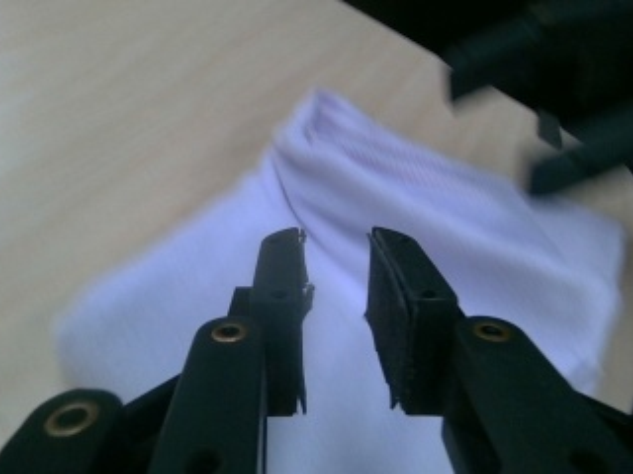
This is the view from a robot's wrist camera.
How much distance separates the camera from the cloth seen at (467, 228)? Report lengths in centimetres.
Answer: 24.9 cm
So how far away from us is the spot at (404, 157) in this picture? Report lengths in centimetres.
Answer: 28.0 cm
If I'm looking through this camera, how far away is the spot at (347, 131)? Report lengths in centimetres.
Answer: 27.6 cm
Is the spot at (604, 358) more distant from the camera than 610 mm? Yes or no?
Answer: no
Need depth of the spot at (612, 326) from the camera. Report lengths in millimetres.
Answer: 259 mm
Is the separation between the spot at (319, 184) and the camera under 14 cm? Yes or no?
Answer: no
